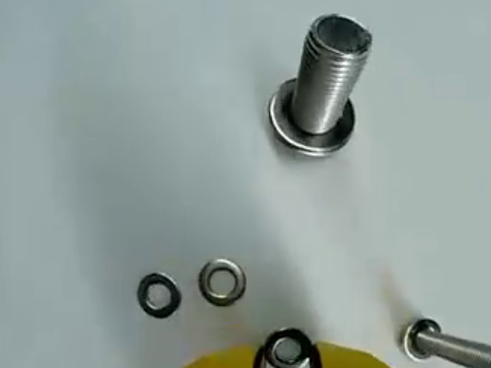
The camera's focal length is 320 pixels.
If the washer near (219, 266) were pushed straight toward the metal pin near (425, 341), which way would it move from the camera's view, right or left?
right
To tow the washer near (219, 266) over to the metal pin, which way should the robot drag it, left or right?
right
